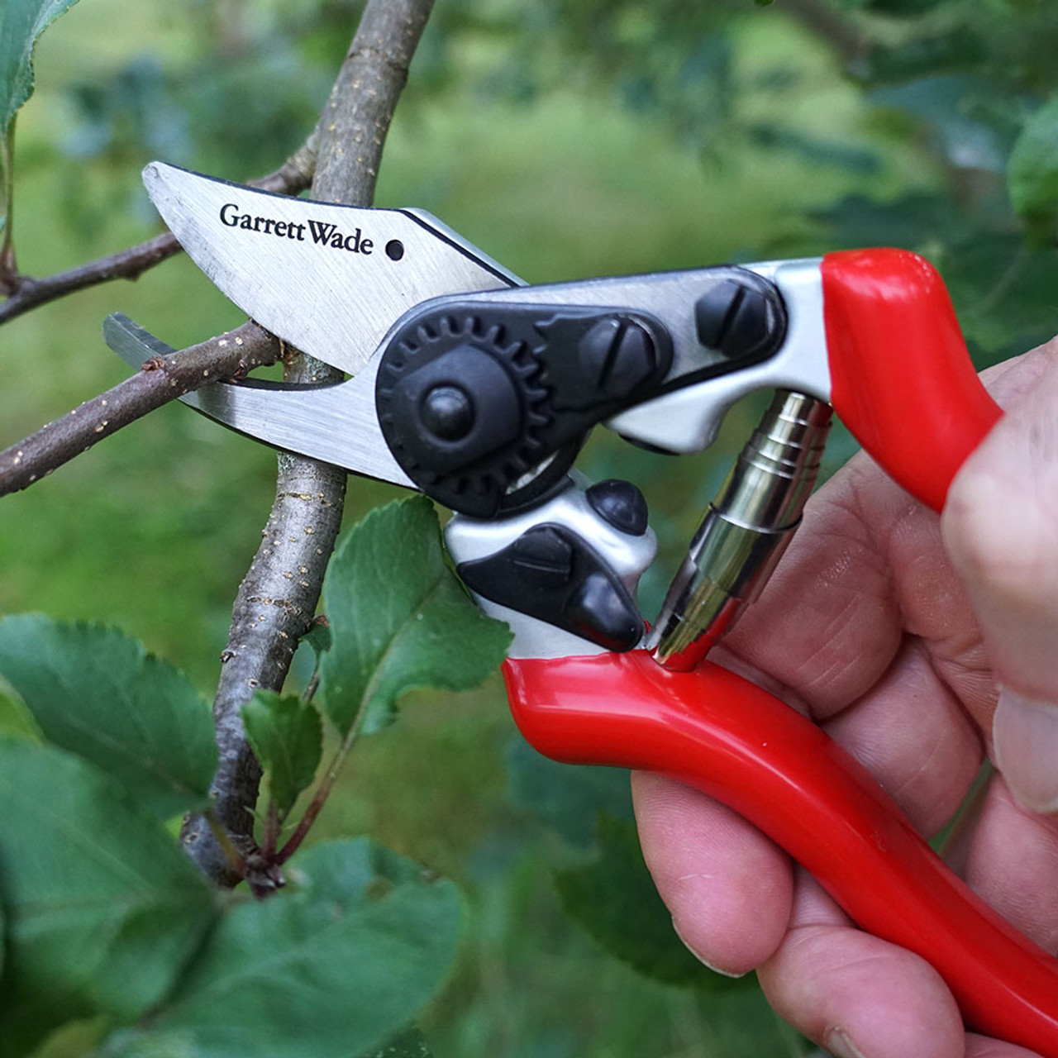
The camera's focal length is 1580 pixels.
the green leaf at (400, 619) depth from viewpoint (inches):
9.3
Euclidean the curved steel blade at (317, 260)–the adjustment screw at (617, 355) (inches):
2.2
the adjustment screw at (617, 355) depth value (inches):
10.0
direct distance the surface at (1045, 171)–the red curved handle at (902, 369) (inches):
2.4
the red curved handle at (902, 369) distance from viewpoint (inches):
9.7
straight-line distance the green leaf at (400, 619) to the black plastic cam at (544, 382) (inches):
1.9
